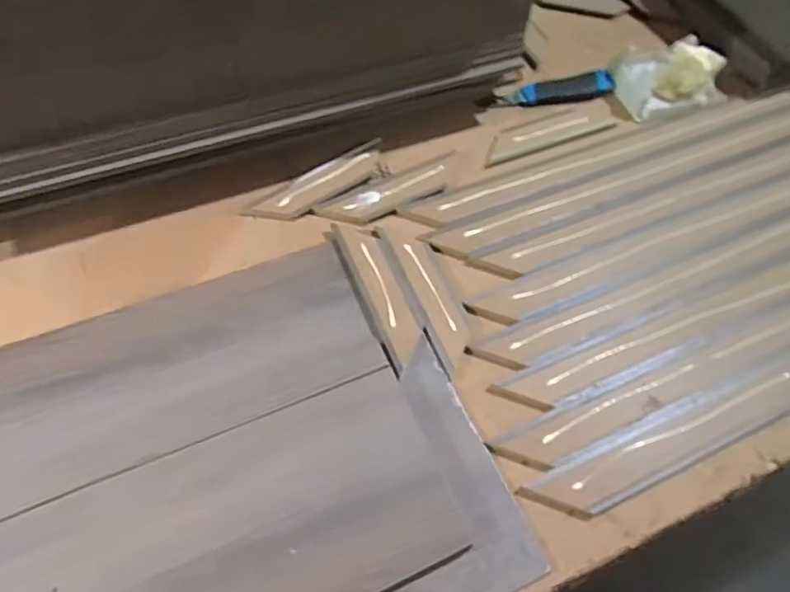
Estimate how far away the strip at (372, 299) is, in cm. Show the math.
Edge pixels: (331, 223), (403, 370)
Physical size ≈ 16.5 cm
Size in the image = √((403 - 331)² + (370 - 223)²) = 164 px
Focal length ≈ 560 px
Depth = focal length × physical size / size in the image = 560 × 16.5 / 164 = 56.3 cm
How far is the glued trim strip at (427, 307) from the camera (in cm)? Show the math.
Edge pixels: (375, 227), (454, 373)
Physical size ≈ 17.0 cm
Size in the image = √((454 - 375)² + (373 - 227)²) = 166 px
Depth = focal length × physical size / size in the image = 560 × 17.0 / 166 = 57.3 cm
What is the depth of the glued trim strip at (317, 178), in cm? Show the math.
Edge pixels: (244, 215), (381, 139)
Physical size ≈ 17.8 cm
Size in the image = √((381 - 244)² + (215 - 139)²) = 157 px
Depth = focal length × physical size / size in the image = 560 × 17.8 / 157 = 63.5 cm
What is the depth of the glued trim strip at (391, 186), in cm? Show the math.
Edge pixels: (315, 213), (453, 155)
Physical size ≈ 17.2 cm
Size in the image = √((453 - 315)² + (213 - 155)²) = 150 px
Depth = focal length × physical size / size in the image = 560 × 17.2 / 150 = 64.2 cm
